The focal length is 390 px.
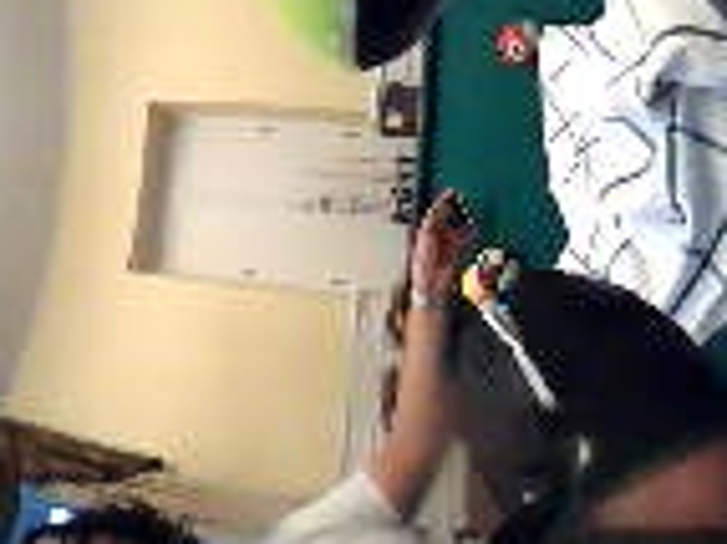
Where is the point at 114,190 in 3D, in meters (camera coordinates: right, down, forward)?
(-2.093, -0.662, 2.904)

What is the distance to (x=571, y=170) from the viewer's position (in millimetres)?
314

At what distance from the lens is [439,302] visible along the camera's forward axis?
1.897 ft

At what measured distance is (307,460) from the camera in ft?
7.908

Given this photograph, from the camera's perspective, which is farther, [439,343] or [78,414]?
[78,414]

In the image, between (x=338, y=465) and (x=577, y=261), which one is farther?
(x=338, y=465)

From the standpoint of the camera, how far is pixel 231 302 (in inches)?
109.63

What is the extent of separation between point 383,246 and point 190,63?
2126 millimetres

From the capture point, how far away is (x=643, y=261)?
20.5 centimetres

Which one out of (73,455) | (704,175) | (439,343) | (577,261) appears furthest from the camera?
(73,455)

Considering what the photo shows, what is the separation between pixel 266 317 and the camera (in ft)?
8.979

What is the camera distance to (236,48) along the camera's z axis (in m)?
2.681

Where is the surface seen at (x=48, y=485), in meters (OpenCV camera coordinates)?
(-2.099, 1.497, 1.992)

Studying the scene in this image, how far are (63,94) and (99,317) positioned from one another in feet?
6.843

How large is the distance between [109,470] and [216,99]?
9.150 feet

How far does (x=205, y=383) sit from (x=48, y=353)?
1.594 meters

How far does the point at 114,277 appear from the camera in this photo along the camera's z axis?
2.880 metres

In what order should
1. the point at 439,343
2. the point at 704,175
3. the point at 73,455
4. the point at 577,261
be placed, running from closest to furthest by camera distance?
the point at 704,175 → the point at 577,261 → the point at 439,343 → the point at 73,455

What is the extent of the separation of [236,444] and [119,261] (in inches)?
68.65

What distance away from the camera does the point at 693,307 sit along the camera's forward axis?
17.4cm

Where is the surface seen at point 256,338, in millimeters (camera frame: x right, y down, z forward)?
(-743, 471, 2700)

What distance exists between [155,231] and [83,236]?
0.720 meters
